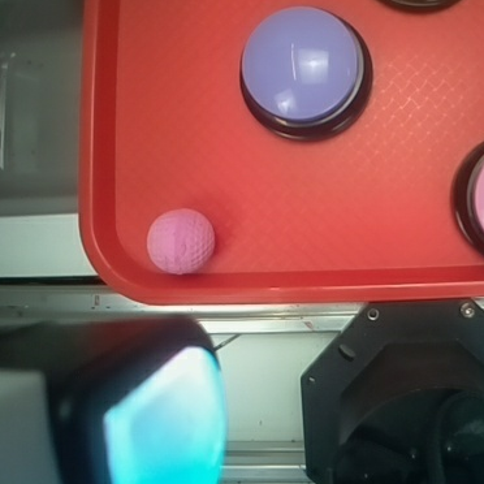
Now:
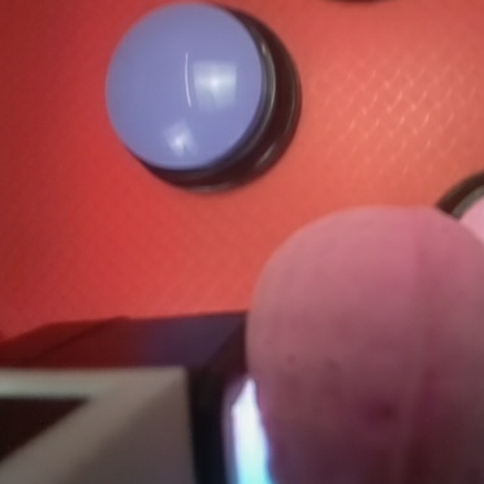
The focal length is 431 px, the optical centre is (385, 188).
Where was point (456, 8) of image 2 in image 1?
[482, 22]
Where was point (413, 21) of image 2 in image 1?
[452, 30]
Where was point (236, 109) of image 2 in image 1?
[339, 81]
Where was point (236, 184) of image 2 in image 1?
[325, 136]
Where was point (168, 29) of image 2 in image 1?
[293, 23]
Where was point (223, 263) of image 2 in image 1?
[311, 194]
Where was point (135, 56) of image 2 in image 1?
[269, 40]
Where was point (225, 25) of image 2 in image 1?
[333, 23]
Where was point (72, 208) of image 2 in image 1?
[193, 152]
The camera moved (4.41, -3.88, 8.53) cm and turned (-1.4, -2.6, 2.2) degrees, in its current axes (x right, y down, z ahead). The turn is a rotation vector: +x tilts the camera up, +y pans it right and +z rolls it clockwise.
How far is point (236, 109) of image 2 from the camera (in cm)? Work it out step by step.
Match in image 1: (339, 81)
Lens distortion: small
With the camera's turn undone = (339, 81) rotated by (1.4, 2.6, -2.2) degrees = (354, 72)
Disparity in x = 354 - 236 = 118 px
Pixels from centre = 354 - 385 = -31 px
Depth = (focal length · move right - pixels from centre · move ahead) / disparity = (431 · 4.41 - (-31) · 8.53) / 118 = (1900.71 - (-264.43)) / 118 = 2165.14 / 118 = 18.3 cm
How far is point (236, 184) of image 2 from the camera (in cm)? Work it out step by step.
Match in image 1: (325, 136)
Lens distortion: small
With the camera's turn undone = (325, 136) rotated by (1.4, 2.6, -2.2) degrees = (343, 128)
Disparity in x = 343 - 236 = 107 px
Pixels from centre = 343 - 385 = -42 px
Depth = (focal length · move right - pixels from centre · move ahead) / disparity = (431 · 4.41 - (-42) · 8.53) / 107 = (1900.71 - (-358.26)) / 107 = 2258.97 / 107 = 21.1 cm
